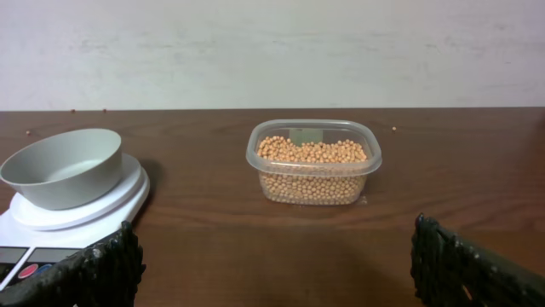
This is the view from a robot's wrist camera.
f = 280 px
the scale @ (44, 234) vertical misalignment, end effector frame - 0.133 metres down
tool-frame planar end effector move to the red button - 0.233 metres left, then 0.141 metres down
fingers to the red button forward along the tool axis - 0.119 metres
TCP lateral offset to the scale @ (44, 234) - 0.244 metres left
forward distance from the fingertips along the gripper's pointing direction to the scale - 0.158 metres
